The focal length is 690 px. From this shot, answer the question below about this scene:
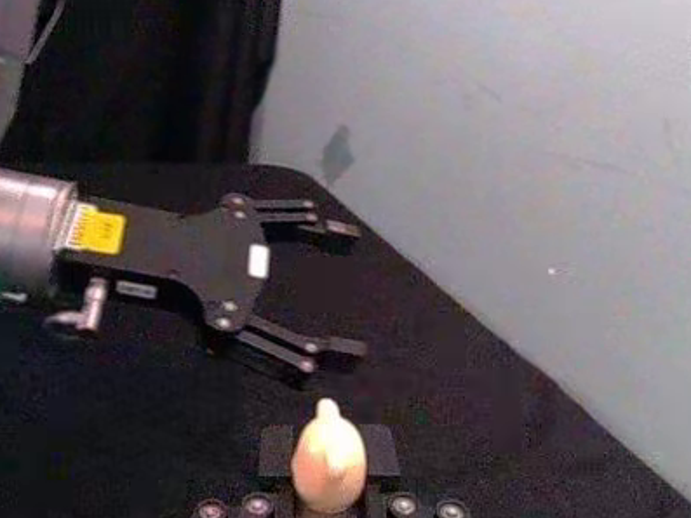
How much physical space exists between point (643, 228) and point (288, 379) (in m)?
0.285

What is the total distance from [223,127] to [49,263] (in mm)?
666

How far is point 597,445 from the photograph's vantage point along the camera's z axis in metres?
0.478

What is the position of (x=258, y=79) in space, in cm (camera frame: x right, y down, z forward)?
(-12.0, -24.9, 93.0)

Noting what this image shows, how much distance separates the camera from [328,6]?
0.791 metres

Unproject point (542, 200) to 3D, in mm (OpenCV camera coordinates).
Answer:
(152, -46, 544)

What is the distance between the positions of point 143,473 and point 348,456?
0.890ft

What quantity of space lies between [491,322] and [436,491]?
21.6cm

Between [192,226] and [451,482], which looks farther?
[451,482]

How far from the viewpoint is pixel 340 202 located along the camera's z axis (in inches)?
30.99

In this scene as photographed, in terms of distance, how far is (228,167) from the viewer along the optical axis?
2.645 feet

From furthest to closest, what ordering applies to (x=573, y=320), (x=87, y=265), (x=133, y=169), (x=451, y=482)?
(x=133, y=169) > (x=573, y=320) > (x=451, y=482) > (x=87, y=265)

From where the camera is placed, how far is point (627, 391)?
49.3cm

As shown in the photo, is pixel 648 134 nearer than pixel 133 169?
Yes

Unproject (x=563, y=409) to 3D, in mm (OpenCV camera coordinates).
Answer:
(154, 107, 506)

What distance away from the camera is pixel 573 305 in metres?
0.527

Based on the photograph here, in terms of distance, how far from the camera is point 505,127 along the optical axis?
1.876ft

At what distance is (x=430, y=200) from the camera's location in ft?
2.164

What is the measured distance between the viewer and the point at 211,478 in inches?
15.18

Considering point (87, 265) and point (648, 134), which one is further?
point (648, 134)

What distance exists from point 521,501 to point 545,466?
0.039 metres

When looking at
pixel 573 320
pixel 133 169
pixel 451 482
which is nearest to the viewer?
pixel 451 482

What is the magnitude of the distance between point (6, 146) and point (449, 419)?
65.1 cm
